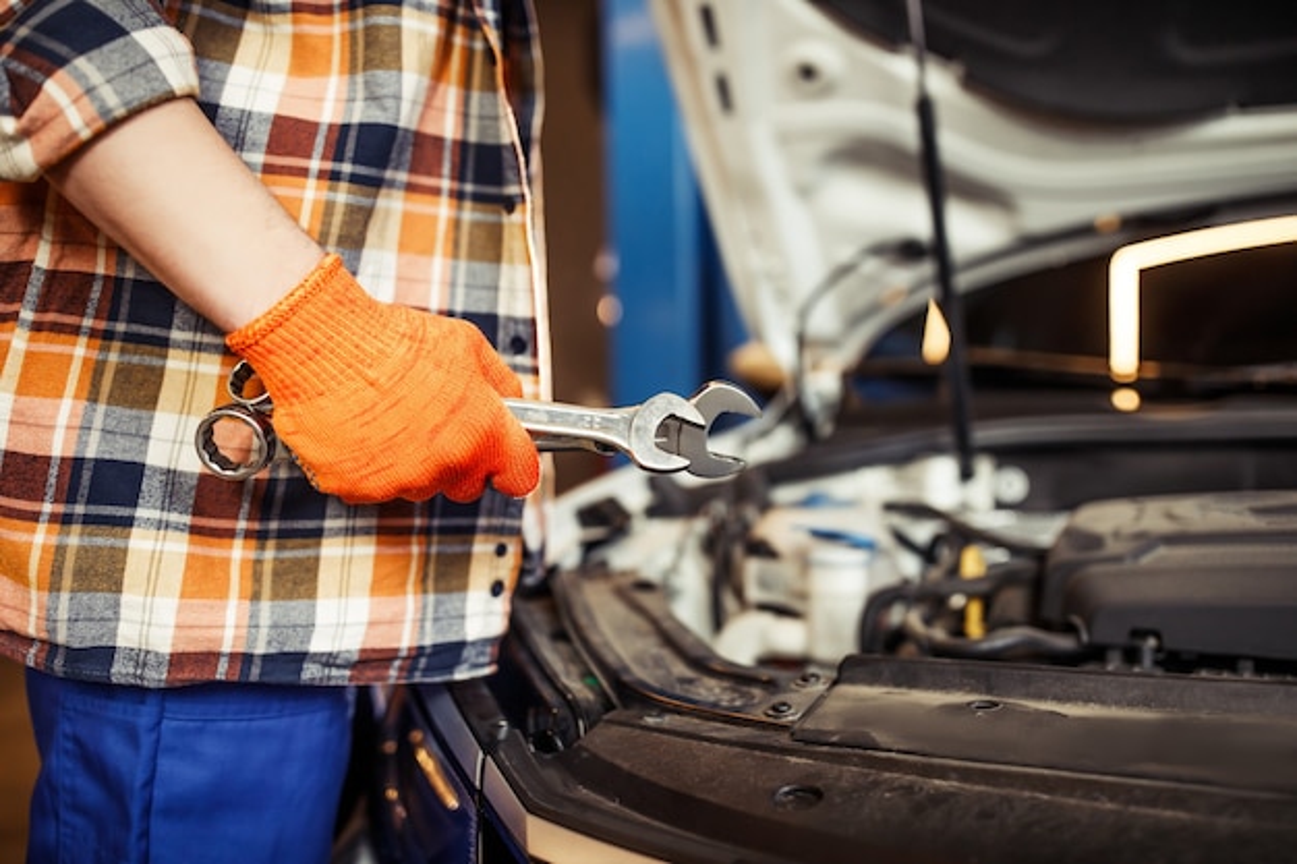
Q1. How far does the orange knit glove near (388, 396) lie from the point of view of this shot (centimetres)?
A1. About 69.3 cm

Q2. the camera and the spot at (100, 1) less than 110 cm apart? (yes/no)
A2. Yes

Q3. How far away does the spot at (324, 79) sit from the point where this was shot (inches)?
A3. About 30.6 in

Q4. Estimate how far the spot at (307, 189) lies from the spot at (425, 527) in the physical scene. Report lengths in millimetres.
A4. About 175 mm

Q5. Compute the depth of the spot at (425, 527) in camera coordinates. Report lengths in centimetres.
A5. About 81.5 cm

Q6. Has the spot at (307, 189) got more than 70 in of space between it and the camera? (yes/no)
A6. No

